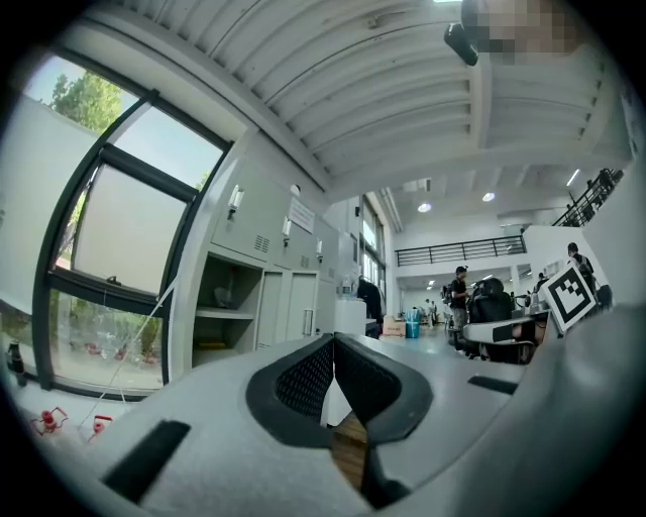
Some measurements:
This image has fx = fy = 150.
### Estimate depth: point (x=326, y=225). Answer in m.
1.109 meters

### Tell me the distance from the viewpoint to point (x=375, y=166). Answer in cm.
162.4 centimeters

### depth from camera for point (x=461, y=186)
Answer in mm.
3950 millimeters

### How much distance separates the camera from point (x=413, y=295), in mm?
5450 millimeters

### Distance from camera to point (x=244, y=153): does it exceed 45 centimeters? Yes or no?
yes

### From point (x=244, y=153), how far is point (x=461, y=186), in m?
6.294 meters

